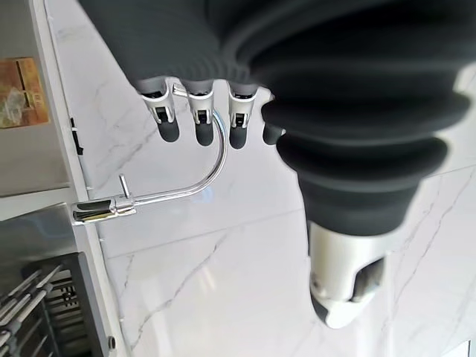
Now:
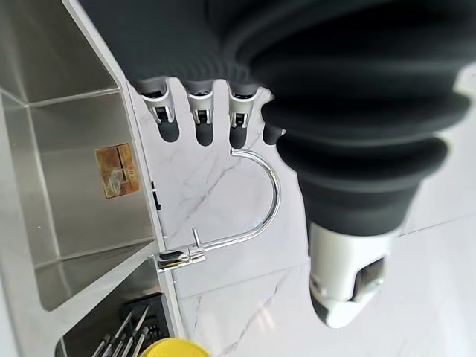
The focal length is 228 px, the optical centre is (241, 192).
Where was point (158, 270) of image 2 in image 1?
[73, 222]
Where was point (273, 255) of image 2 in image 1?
[215, 214]
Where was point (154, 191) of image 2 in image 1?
[74, 130]
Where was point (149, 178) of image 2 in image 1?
[68, 112]
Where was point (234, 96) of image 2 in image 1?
on the gripper
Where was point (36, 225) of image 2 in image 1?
out of view
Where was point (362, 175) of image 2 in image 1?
on the gripper
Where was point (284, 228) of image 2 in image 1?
[229, 187]
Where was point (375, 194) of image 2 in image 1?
on the gripper
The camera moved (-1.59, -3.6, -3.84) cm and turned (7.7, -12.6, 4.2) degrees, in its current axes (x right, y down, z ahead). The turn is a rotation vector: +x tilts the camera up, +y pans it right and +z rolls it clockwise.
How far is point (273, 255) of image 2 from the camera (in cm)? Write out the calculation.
In image 1: (215, 214)
Lens distortion: small
With the camera's turn undone = (215, 214) rotated by (-7.7, 12.6, -4.2) degrees = (268, 246)
Parallax in y = 246 − 255 = -9 px, too small to triangulate
Depth ≈ 64.9 cm
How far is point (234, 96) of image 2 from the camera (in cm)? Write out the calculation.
In image 1: it moves with the camera, so can't triangulate
Depth ≈ 13.7 cm
